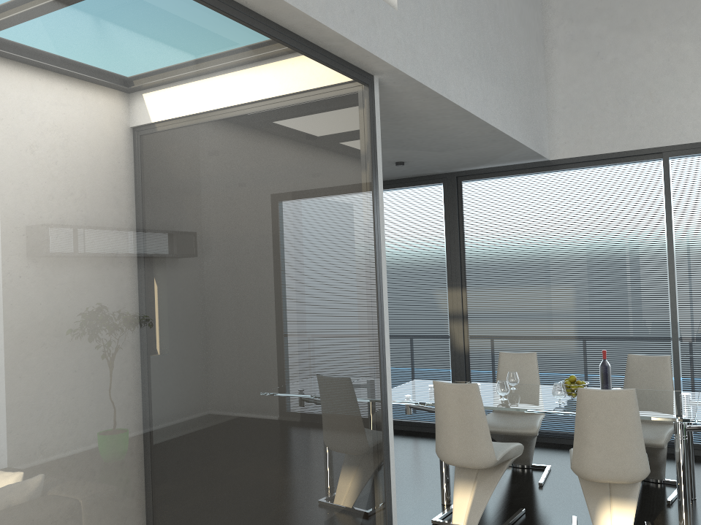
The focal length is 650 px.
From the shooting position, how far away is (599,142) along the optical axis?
595cm

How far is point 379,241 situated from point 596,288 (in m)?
3.44

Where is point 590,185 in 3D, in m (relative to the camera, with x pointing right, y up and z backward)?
(2.23, 0.72, -6.01)

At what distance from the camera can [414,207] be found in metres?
6.89

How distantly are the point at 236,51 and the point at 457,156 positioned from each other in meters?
3.66

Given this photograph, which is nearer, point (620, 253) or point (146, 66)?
point (146, 66)

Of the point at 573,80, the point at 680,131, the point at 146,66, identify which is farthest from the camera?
the point at 573,80

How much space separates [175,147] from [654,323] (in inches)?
196

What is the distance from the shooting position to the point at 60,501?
169 cm

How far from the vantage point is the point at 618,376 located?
5.89 m

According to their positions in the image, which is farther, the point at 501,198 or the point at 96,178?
the point at 501,198

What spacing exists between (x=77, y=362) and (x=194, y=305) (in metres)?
0.47

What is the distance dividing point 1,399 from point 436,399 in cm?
306

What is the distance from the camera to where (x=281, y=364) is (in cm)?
255

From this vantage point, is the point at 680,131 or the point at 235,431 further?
the point at 680,131

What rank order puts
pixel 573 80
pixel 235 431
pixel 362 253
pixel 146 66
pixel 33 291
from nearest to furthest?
pixel 33 291, pixel 146 66, pixel 235 431, pixel 362 253, pixel 573 80

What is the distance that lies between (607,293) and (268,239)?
436 cm

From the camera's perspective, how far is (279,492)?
2503 millimetres

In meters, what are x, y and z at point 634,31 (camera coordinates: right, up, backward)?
(2.56, 2.08, -5.79)

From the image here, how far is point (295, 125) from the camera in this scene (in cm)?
272

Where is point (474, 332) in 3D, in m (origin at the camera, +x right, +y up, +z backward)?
(1.26, -0.71, -6.57)

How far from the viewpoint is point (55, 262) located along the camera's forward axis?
171 centimetres

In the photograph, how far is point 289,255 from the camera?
8.64ft
